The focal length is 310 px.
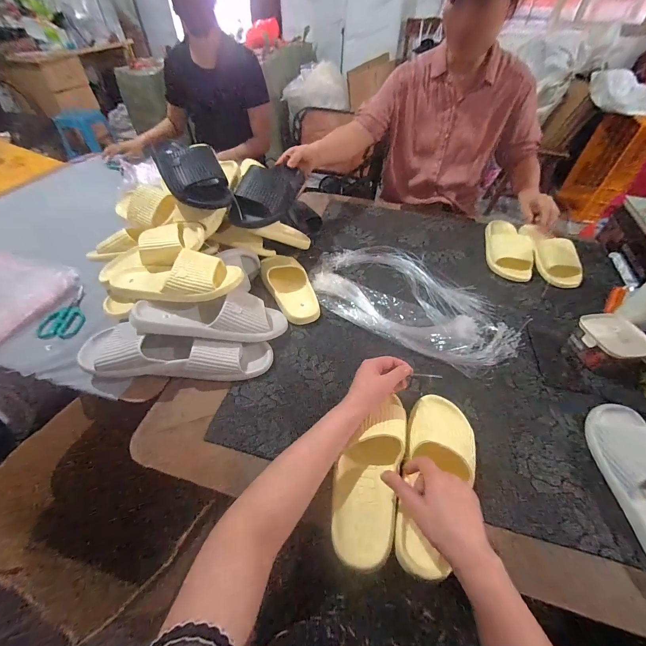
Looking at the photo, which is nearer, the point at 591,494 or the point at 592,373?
the point at 591,494

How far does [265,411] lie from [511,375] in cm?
48.2

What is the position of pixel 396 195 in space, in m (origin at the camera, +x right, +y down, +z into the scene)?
(0.265, -0.457, 1.115)

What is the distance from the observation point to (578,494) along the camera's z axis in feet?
1.541

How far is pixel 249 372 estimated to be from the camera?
0.583m

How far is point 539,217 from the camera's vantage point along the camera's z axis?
85.0cm

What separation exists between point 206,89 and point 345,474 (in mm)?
1436

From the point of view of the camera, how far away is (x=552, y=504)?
0.463 m

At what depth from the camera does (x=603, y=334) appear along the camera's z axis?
1.978 feet

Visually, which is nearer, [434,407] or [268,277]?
[434,407]

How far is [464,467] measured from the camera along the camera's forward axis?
0.434m

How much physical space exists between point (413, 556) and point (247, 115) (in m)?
1.528

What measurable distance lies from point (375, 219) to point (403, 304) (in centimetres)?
40.1

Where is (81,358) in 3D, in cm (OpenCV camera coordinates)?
(-44.1, 6.6, 55.6)

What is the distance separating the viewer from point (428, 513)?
1.207 feet

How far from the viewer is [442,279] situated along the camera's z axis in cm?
79.1

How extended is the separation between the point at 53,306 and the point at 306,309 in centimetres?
54.5

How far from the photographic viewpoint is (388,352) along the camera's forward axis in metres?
0.641

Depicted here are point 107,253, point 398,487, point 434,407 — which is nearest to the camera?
point 398,487

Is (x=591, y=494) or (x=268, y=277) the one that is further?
(x=268, y=277)

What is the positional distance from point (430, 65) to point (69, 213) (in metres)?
1.205

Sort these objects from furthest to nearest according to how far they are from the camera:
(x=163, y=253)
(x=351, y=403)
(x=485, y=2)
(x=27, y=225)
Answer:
1. (x=27, y=225)
2. (x=485, y=2)
3. (x=163, y=253)
4. (x=351, y=403)

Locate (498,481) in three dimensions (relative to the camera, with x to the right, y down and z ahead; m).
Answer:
(0.279, 0.252, 0.486)
